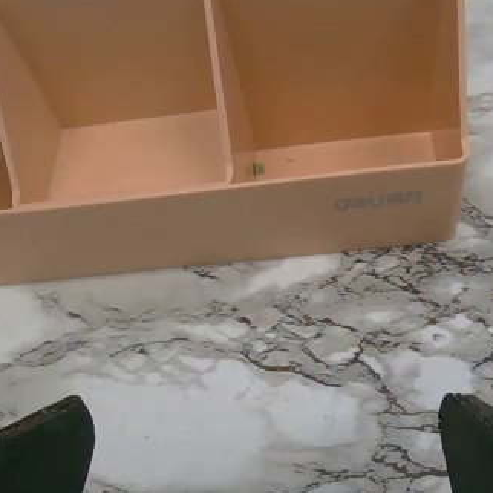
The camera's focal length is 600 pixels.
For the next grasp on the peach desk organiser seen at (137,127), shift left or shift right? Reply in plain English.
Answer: left
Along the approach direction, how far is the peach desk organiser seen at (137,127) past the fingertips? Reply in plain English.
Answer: About 14.8cm.
